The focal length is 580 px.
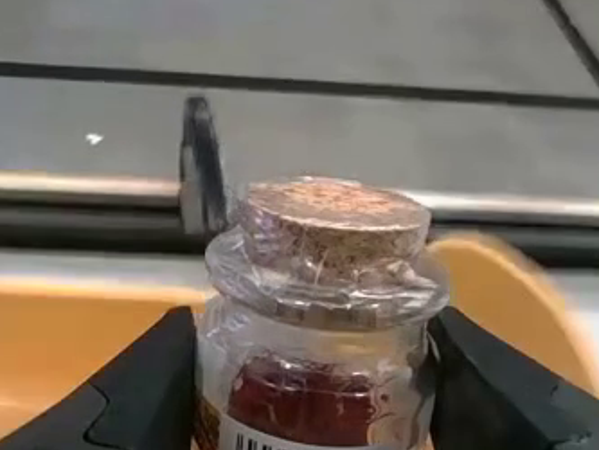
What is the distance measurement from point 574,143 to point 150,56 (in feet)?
4.269

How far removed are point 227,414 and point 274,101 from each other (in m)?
1.687

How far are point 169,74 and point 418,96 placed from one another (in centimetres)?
76.1

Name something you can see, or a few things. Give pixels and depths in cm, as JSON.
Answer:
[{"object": "cork-topped jar", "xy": [312, 368], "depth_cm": 7.7}]

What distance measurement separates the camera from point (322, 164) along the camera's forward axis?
5.149 ft

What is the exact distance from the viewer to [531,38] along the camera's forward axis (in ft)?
7.073

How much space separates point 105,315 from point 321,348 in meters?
0.104

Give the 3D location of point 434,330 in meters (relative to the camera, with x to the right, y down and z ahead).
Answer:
(0.021, 0.017, 0.095)

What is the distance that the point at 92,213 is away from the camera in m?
0.235

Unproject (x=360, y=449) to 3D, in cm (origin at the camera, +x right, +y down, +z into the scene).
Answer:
(0.8, 3.0, 7.9)

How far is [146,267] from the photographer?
232 mm

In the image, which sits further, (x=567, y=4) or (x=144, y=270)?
(x=567, y=4)

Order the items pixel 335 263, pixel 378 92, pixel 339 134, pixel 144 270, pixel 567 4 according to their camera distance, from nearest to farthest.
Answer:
1. pixel 335 263
2. pixel 144 270
3. pixel 339 134
4. pixel 378 92
5. pixel 567 4

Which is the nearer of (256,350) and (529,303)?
(256,350)

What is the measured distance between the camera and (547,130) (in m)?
1.801

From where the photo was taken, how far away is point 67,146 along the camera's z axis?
1488 mm

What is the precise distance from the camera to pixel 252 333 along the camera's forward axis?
0.262 ft

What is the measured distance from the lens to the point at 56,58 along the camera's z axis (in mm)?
1727
